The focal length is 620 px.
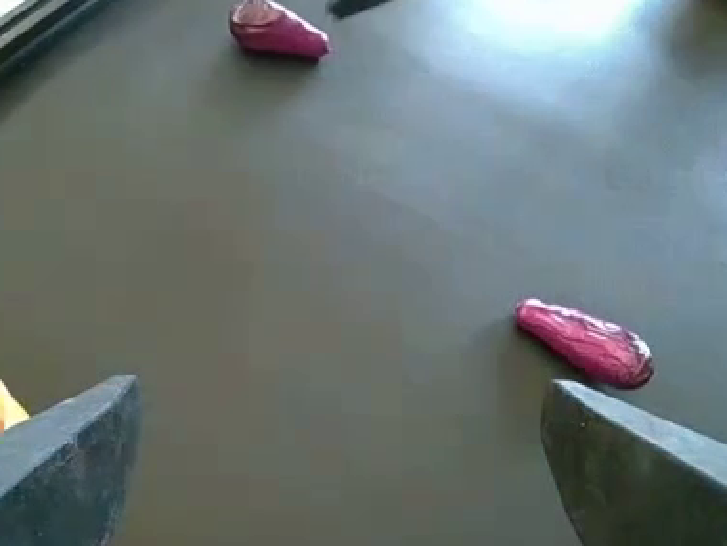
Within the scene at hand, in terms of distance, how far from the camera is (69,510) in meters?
0.078

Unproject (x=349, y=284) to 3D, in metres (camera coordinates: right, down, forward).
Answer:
(-0.008, 0.006, 0.294)

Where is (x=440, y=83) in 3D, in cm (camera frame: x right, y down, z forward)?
(4.3, -10.8, 36.7)

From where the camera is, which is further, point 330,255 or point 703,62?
point 703,62

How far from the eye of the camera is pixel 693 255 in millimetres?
329

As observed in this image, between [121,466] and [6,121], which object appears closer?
[121,466]

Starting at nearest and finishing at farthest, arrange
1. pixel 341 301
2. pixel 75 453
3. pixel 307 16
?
pixel 75 453 → pixel 341 301 → pixel 307 16

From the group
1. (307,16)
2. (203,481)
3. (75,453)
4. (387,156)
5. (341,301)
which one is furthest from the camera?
(307,16)

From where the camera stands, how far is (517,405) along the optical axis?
0.275 m

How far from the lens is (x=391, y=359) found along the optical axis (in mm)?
278

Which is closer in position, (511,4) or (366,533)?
(366,533)

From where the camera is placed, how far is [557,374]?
0.285 m

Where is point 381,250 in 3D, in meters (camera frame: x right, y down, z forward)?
(0.008, -0.011, 0.305)

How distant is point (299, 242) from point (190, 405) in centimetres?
9.5

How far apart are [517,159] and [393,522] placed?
0.658ft

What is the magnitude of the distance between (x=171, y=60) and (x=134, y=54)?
0.022 metres

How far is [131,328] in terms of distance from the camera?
0.267 m

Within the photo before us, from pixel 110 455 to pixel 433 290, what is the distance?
0.720ft

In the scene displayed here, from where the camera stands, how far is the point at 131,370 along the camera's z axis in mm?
257

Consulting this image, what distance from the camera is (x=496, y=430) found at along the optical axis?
268mm

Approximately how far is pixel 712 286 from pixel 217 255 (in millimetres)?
239

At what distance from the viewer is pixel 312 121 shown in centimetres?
34.1
